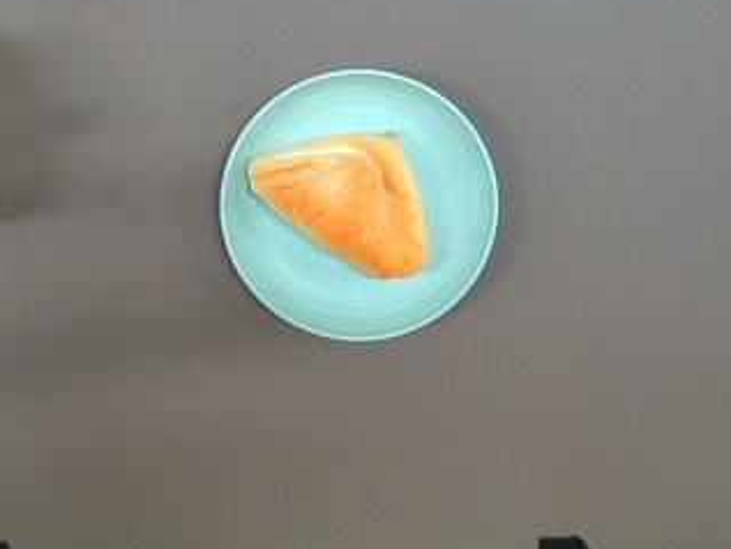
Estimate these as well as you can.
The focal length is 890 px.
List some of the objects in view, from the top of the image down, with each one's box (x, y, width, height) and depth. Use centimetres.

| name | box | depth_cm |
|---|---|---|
| light green plate | [219, 69, 279, 272] | 66.1 |
| orange bread slice | [249, 134, 180, 145] | 61.3 |

